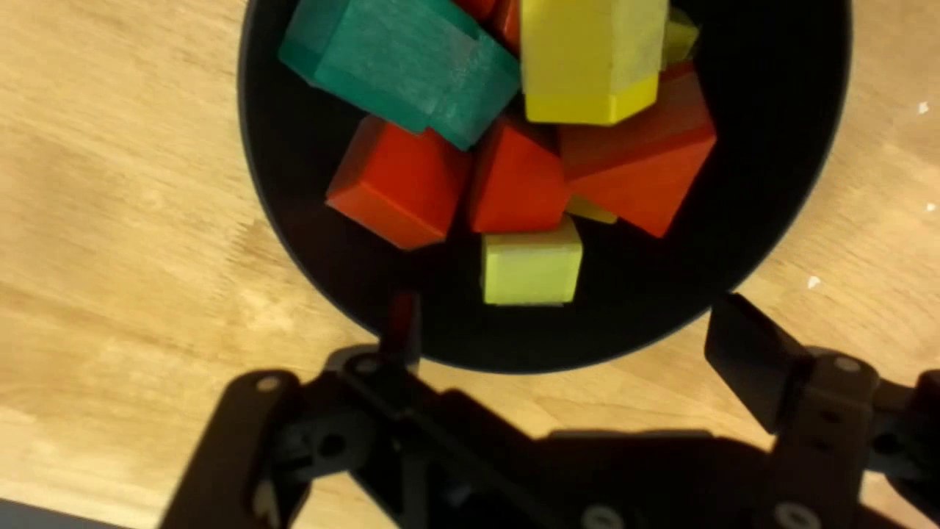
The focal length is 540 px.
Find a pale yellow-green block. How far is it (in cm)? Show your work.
Position in the image: (532, 272)
Opposite edges: (482, 260), (581, 260)
Size in the image = 581 - 482 = 99 px
Physical size: about 3.5 cm
Depth = focal length * physical size / size in the image = 540 * 3.5 / 99 = 19.1 cm
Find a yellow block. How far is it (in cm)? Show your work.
Position in the image: (569, 51)
Opposite edges: (521, 63), (662, 63)
Size in the image = 662 - 521 = 141 px
Physical size: about 4.0 cm
Depth = focal length * physical size / size in the image = 540 * 4.0 / 141 = 15.3 cm
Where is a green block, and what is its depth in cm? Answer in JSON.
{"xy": [404, 62], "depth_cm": 16.0}
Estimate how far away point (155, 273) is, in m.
0.239
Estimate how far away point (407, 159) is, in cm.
18.1
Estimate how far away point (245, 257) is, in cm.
23.8
